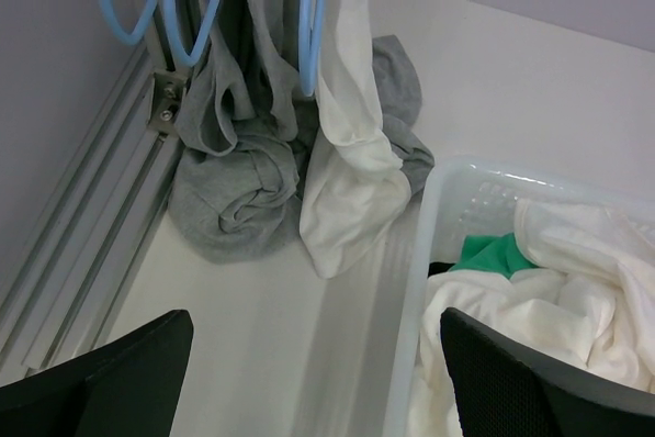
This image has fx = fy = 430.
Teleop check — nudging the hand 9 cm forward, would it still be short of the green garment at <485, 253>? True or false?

True.

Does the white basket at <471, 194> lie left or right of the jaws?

Right.

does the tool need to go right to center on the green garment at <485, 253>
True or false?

True.

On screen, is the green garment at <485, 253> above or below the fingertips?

Above.

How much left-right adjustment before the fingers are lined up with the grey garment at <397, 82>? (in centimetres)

Right by 10.0 cm.

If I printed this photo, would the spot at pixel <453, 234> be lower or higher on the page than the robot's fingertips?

Higher.

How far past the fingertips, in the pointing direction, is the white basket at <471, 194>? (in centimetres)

Approximately 20.1 cm.

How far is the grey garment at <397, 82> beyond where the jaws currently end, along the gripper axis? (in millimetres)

Approximately 411 mm.

